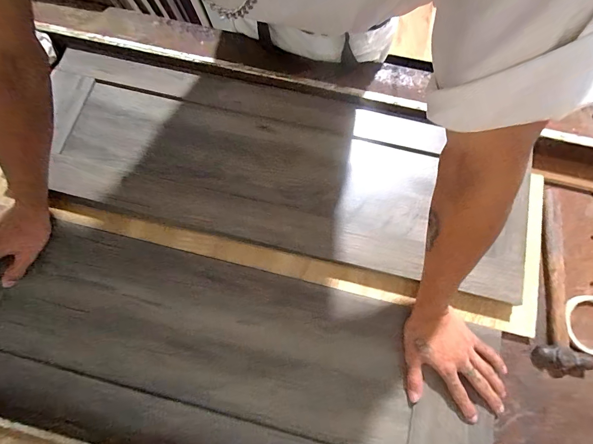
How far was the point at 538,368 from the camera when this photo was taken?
487 millimetres

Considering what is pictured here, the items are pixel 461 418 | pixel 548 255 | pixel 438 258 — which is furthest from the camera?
pixel 548 255

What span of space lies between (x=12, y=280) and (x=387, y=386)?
605mm

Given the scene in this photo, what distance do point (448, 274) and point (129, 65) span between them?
0.629 meters

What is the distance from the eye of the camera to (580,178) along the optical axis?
551 mm

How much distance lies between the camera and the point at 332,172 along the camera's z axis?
539 mm

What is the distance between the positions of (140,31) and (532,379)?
945 millimetres

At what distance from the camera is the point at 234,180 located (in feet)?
1.746

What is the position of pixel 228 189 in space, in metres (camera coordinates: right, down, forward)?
(-0.114, -0.055, 0.531)

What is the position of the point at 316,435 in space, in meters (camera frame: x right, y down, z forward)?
(0.028, 0.303, 0.449)

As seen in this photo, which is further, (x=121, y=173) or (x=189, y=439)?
(x=121, y=173)

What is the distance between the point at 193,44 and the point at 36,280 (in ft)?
1.719

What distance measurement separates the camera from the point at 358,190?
526mm

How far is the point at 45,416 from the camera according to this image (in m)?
0.435

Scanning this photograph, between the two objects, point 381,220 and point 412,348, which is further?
point 381,220

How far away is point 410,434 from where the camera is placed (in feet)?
1.488

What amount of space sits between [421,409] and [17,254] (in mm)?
667

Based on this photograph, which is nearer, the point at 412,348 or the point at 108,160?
the point at 412,348

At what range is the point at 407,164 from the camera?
0.528 meters

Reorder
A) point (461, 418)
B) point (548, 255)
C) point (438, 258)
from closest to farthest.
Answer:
point (438, 258)
point (461, 418)
point (548, 255)

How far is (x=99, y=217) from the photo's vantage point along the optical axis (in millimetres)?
527

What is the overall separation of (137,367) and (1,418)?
0.172 m

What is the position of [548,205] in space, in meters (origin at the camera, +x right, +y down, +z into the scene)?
(0.433, -0.029, 0.543)
